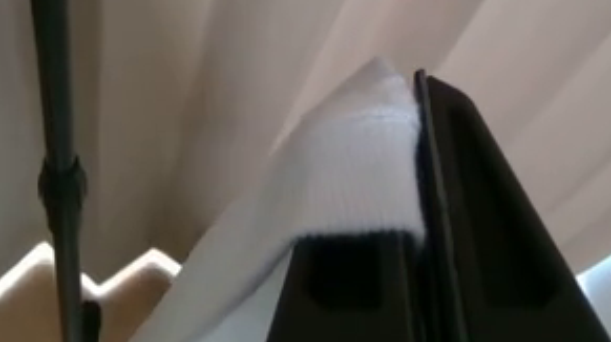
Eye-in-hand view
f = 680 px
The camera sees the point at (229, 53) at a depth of 0.827 metres.
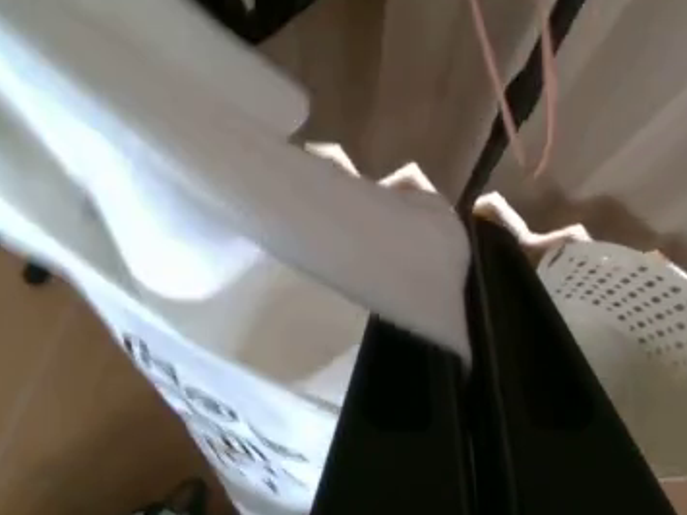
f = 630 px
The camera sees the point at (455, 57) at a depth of 0.991 metres.
